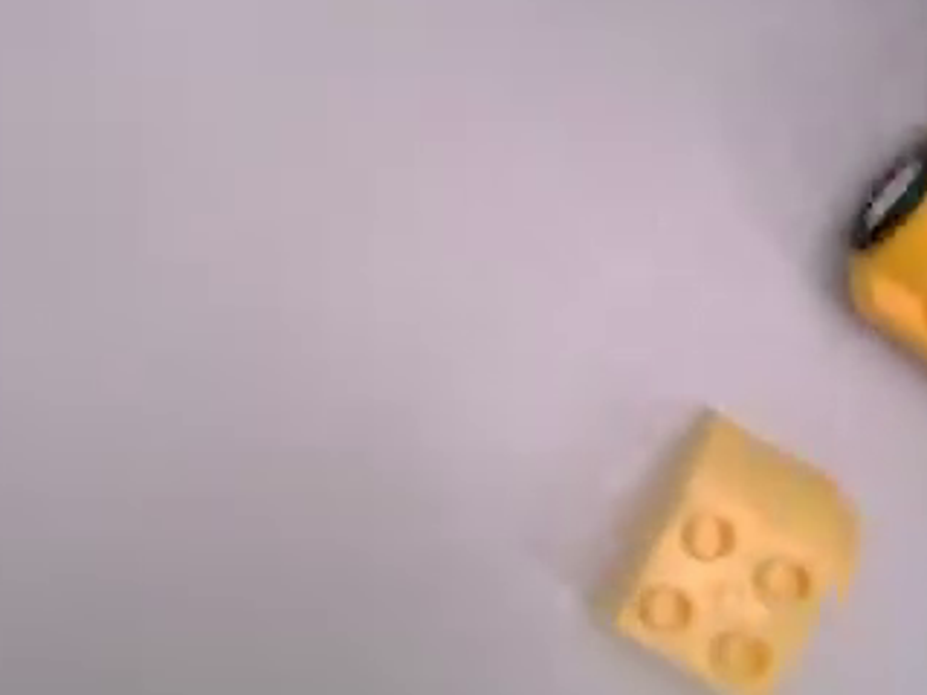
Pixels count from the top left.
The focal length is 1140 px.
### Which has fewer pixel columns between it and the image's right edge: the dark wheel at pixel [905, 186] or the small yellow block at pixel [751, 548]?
the dark wheel

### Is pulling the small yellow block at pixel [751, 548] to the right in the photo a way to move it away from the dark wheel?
no

